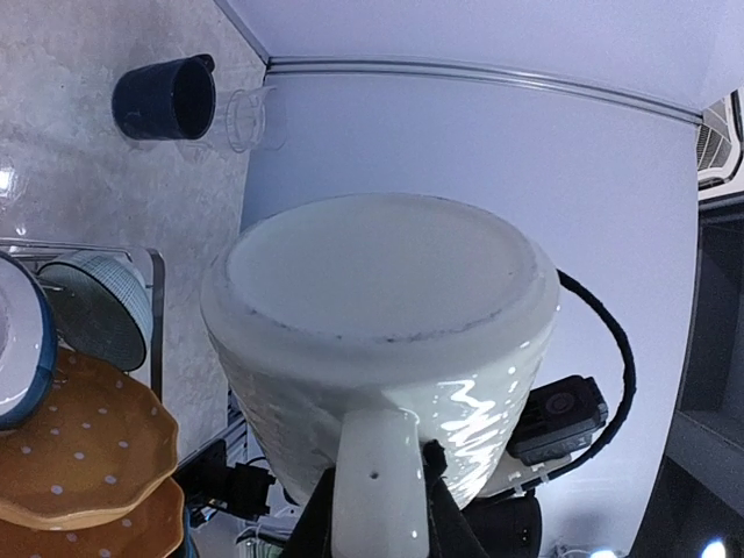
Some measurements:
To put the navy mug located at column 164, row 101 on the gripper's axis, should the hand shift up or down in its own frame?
up
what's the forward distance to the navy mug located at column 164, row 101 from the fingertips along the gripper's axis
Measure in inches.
12.3 in
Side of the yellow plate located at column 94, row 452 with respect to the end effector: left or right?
left
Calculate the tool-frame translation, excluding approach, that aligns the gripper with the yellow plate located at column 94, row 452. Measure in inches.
left by 7.1 in, down by 4.1 in
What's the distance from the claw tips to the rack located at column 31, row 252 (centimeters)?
35.9 cm
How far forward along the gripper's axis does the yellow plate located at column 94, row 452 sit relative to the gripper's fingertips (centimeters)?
7.5 cm
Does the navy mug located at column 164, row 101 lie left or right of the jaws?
left
